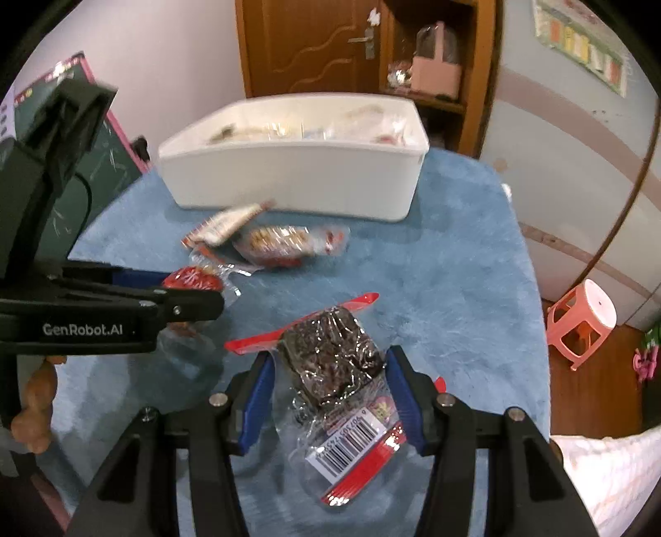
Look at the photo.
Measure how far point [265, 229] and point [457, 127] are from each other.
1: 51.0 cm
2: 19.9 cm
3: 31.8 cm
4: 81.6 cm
4: 81.6 cm
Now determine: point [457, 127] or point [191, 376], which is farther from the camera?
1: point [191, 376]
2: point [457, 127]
2: point [457, 127]
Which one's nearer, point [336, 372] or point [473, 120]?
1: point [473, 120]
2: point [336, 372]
2: point [336, 372]
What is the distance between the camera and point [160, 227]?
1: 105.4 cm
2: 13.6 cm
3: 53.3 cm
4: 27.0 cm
4: 27.0 cm
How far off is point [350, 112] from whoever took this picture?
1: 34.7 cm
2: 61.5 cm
1: 34.7 cm
